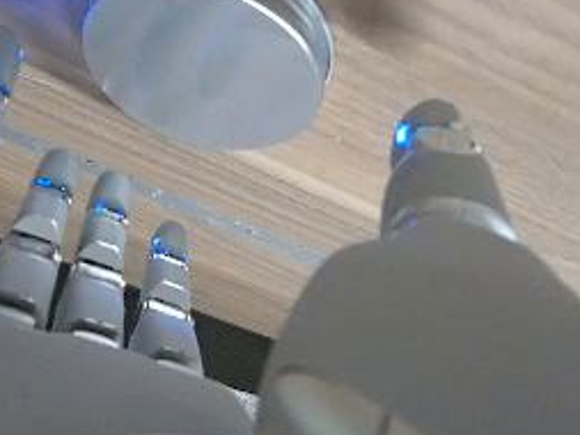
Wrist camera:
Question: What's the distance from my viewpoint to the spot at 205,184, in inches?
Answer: 10.6 inches.

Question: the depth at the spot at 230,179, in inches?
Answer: Looks like 10.2 inches.

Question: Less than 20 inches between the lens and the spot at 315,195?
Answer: yes

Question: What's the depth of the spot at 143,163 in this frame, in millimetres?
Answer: 260 millimetres or so.

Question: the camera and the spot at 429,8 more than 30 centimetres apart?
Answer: no

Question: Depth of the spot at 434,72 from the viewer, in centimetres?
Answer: It's about 17.2 centimetres away.

